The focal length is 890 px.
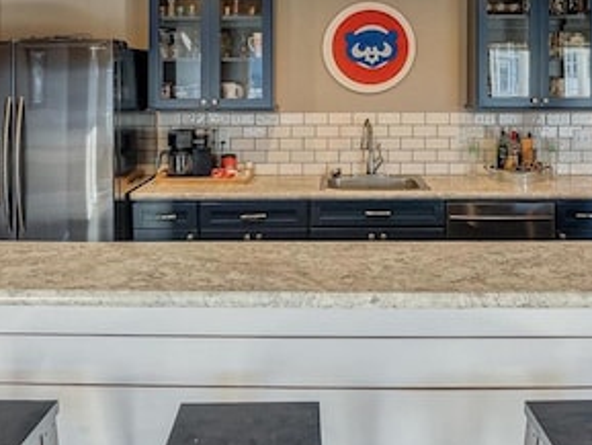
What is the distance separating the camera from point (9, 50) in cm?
444

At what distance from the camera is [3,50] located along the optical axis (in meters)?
4.44

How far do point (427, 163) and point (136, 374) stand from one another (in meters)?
3.30

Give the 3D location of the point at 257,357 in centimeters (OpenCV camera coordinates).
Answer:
(-10, 34, 228)

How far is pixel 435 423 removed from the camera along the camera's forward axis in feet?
7.45

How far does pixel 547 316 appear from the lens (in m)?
2.23

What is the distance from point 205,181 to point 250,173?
1.11 ft

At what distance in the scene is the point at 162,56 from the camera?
4953 millimetres

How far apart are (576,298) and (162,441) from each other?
110cm

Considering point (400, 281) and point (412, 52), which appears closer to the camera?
point (400, 281)

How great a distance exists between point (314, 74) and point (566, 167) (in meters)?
1.60

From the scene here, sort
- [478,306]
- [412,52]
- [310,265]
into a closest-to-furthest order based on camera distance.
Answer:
[478,306], [310,265], [412,52]

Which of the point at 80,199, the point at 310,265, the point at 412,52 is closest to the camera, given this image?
the point at 310,265

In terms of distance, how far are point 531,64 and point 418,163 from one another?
0.89 m

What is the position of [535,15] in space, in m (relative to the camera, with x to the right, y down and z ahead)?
(1.30, -1.12, 4.78)

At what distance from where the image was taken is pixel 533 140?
522cm

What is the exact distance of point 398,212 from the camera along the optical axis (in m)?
4.56

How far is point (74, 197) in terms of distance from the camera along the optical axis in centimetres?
443

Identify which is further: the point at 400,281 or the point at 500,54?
the point at 500,54

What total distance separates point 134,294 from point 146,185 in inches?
112

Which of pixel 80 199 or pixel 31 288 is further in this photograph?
pixel 80 199

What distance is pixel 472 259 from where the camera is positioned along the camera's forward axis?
7.69ft

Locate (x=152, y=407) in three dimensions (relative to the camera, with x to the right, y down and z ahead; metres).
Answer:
(-0.36, 0.47, 2.31)
